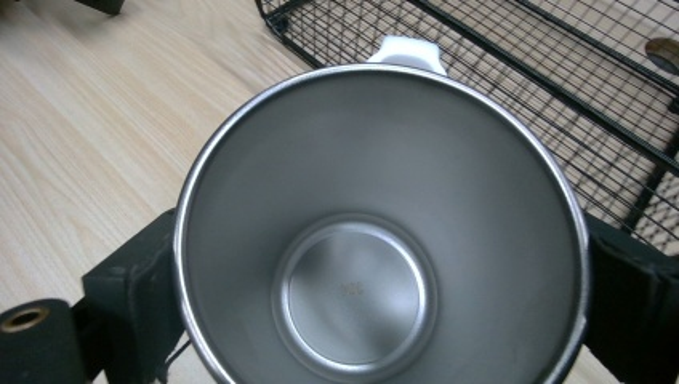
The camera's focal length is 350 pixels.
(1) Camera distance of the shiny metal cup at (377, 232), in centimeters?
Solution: 11.1 centimeters
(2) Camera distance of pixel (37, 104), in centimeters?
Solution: 25.7 centimeters
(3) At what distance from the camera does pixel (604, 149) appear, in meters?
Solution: 0.265 meters
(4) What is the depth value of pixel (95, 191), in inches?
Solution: 9.1 inches
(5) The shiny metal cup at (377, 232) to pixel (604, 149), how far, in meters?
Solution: 0.250 meters
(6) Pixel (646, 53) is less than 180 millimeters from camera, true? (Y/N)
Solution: N
